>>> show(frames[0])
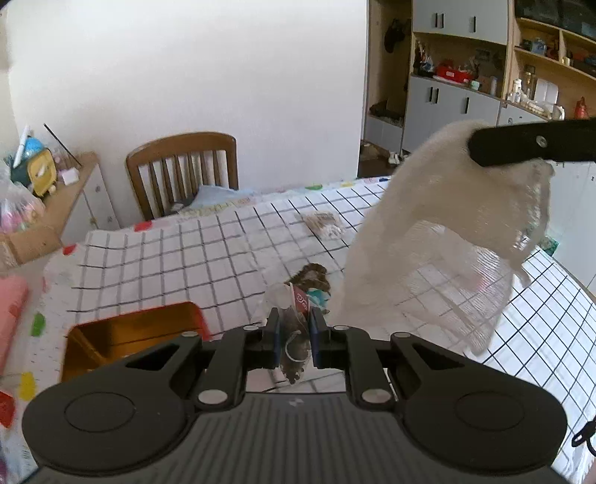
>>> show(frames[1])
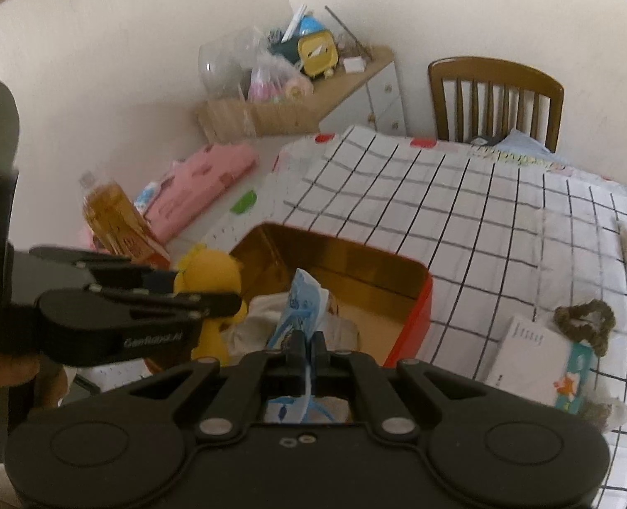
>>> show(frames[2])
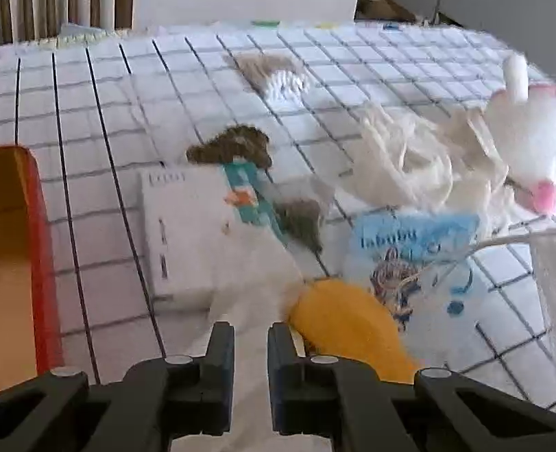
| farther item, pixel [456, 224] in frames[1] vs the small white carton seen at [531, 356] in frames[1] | pixel [456, 224] in frames[1] |
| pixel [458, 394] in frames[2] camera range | 9 centimetres |
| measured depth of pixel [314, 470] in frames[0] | 4 centimetres |
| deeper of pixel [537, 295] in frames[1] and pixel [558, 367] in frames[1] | pixel [537, 295] in frames[1] |
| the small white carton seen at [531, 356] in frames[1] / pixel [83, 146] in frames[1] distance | 78 centimetres |
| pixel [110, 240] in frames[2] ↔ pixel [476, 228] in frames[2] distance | 24 centimetres |
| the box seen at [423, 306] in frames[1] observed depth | 20 centimetres |
